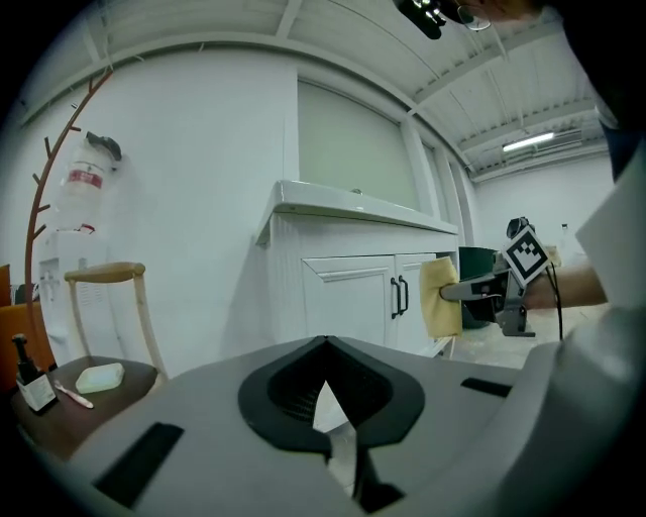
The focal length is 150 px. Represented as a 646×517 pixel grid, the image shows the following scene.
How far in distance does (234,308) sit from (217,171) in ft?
2.32

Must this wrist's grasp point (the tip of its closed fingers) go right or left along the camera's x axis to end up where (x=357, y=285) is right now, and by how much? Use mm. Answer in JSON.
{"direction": "right", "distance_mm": 77}

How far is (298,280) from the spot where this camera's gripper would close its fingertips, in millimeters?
191

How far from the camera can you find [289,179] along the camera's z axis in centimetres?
80.5

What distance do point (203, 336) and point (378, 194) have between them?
63.91 inches

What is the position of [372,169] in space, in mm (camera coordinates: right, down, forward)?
(480, -875, 1309)

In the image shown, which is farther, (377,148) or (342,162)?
(377,148)

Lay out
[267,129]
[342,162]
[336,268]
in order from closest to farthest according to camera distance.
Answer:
[336,268], [267,129], [342,162]

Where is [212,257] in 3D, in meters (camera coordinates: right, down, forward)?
(-0.514, -0.007, 0.619)

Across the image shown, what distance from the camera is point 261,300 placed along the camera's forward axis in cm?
70.4

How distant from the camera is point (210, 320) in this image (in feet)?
1.94

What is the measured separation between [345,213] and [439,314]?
27.9 cm

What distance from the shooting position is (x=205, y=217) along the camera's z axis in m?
0.61

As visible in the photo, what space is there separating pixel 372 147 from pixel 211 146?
1.46 meters

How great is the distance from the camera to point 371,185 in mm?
1274

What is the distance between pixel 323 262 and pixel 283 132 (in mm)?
991

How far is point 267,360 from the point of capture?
71 mm

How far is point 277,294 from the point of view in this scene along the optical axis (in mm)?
272

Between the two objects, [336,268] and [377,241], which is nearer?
[336,268]

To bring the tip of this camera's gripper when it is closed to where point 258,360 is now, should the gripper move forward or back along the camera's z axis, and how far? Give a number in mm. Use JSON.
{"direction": "back", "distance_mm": 39}

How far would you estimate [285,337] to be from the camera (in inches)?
10.71

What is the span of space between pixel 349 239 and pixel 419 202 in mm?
1880

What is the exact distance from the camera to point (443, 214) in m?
2.04

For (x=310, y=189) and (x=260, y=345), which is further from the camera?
(x=260, y=345)

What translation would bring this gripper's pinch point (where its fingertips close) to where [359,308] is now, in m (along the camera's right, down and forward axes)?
(0.083, 0.069, 0.254)

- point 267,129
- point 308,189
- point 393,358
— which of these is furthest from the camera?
point 267,129

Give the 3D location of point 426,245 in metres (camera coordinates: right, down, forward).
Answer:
(0.401, -0.053, 0.526)
